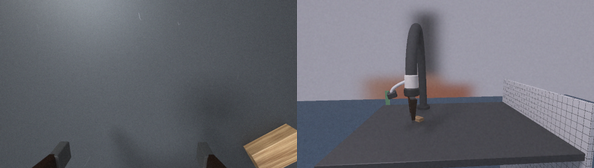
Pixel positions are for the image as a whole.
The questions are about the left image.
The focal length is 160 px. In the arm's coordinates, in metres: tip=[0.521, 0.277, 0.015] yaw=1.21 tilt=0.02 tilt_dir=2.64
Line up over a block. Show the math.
Block: at (274, 148)
Spot straight below the gripper: (138, 111)
Offset right in the image ≈ 0.151 m
Offset up in the image ≈ -0.036 m
Image right, in the arm's axes = (cos(yaw), sin(yaw)) = (cos(1.21), sin(1.21)) = (0.353, 0.936)
Image up, in the arm's axes = (-sin(yaw), cos(yaw)) = (-0.936, 0.353)
Move = offset right * image right + offset up * image up = 0.151 * (0.353, 0.936) + (-0.036) * (-0.936, 0.353) = (0.087, 0.129) m
New position = tip + move = (0.521, 0.277) + (0.087, 0.129) = (0.608, 0.406) m
Length of the move = sqrt(0.087^2 + 0.129^2) = 0.156 m
Lined up before the move (within 0.02 m)? 0.156 >= 0.02, so no
